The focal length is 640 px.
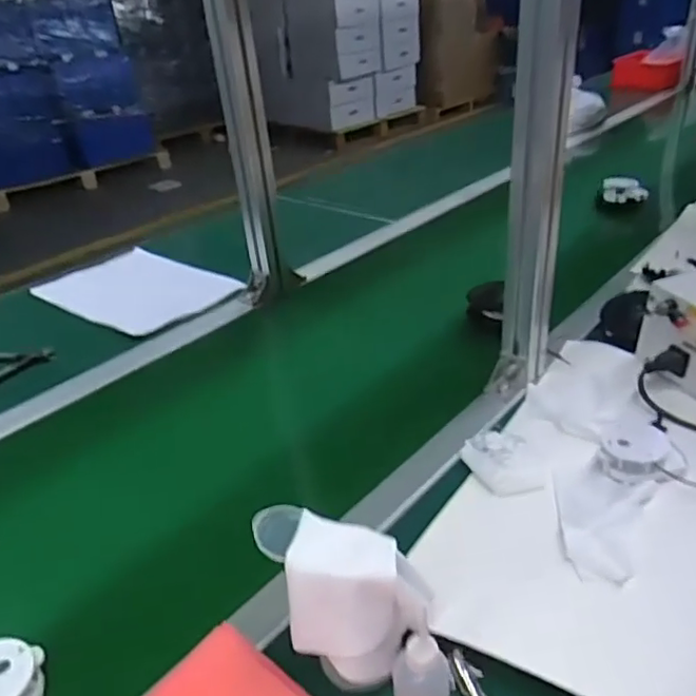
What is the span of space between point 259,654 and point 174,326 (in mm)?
572

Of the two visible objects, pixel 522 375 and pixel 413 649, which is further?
pixel 522 375

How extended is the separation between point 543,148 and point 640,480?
1.080 feet

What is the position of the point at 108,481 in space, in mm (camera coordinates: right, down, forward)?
(-270, 152, 740)

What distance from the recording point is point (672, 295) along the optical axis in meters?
0.700

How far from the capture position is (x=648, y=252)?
1025mm

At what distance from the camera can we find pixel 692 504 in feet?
1.767

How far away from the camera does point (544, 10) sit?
1.850ft

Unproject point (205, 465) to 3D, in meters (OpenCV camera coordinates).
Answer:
(-0.180, 0.150, 0.819)

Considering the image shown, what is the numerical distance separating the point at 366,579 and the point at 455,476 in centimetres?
23.5

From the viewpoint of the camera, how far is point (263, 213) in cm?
96.1

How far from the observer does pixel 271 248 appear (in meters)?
0.987

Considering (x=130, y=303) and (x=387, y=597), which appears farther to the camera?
(x=130, y=303)

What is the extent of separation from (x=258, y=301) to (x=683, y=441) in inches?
25.33

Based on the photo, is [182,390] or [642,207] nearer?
[182,390]

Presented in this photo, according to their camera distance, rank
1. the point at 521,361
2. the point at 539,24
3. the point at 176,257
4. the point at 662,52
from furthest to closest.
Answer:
1. the point at 662,52
2. the point at 176,257
3. the point at 521,361
4. the point at 539,24

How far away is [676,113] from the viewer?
218.1 cm

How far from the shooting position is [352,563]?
1.321 feet

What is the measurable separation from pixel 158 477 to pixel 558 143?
0.571 meters

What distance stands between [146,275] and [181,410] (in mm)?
382

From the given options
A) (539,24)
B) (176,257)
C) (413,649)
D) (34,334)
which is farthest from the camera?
(176,257)

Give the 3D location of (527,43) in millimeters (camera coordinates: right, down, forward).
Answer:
(164, -275, 586)

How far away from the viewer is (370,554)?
406 millimetres
